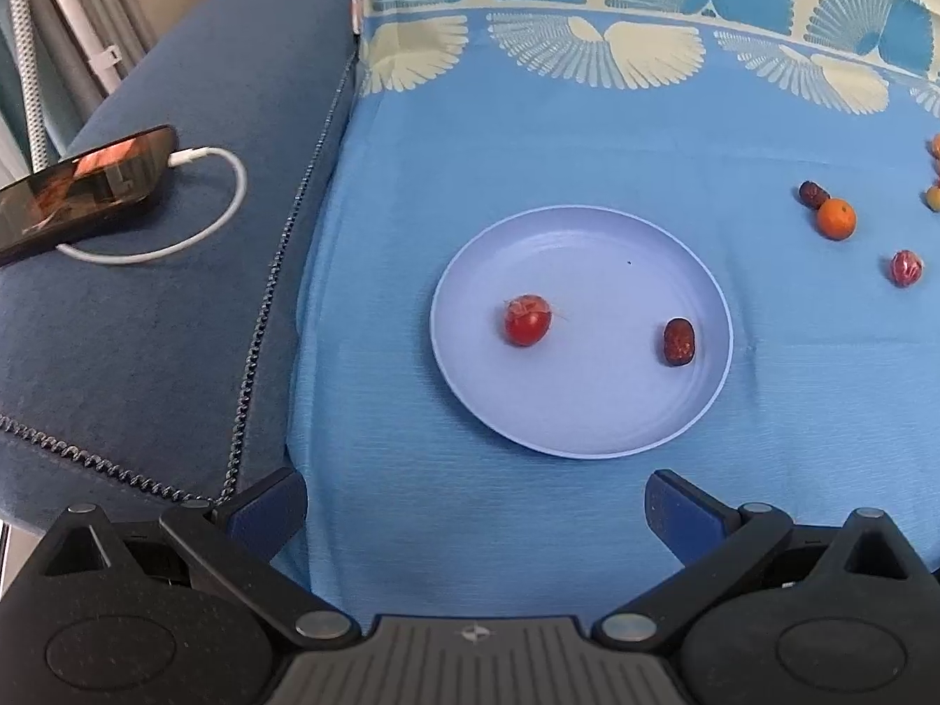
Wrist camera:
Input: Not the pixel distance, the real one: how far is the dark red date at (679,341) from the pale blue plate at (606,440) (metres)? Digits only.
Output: 0.083
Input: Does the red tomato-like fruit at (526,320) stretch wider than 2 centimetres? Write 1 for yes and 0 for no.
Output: 1
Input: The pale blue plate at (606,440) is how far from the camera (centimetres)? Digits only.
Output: 31.1
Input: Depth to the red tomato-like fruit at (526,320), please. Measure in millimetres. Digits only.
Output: 337
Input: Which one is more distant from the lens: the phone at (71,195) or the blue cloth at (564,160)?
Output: blue cloth
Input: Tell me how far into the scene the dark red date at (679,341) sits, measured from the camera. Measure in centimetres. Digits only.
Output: 32.8
